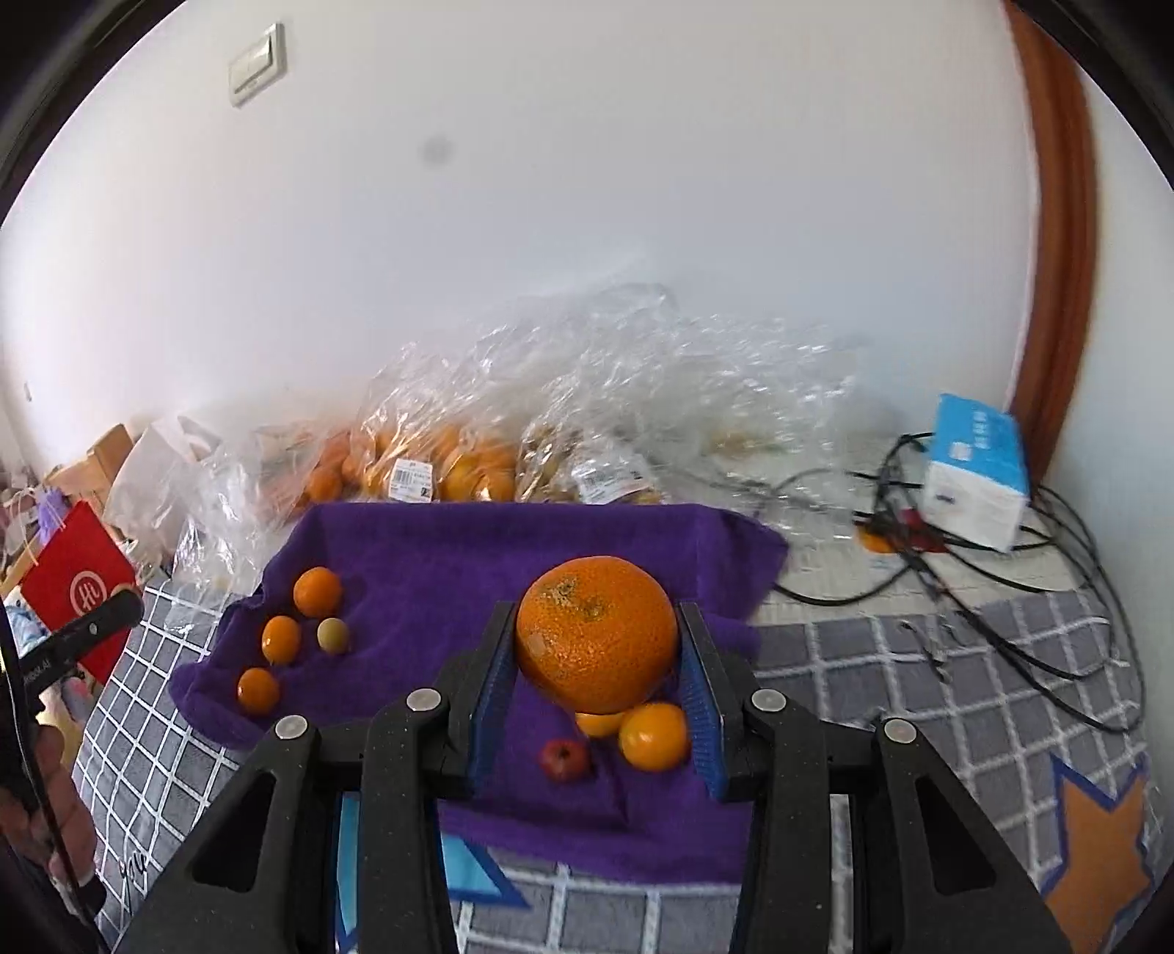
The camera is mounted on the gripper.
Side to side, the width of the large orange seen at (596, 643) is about 4.0 centimetres.
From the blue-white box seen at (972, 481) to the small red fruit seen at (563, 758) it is 32.1 centimetres.
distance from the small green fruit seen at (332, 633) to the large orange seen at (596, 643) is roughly 24.2 centimetres
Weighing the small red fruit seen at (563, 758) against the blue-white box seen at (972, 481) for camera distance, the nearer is the small red fruit.
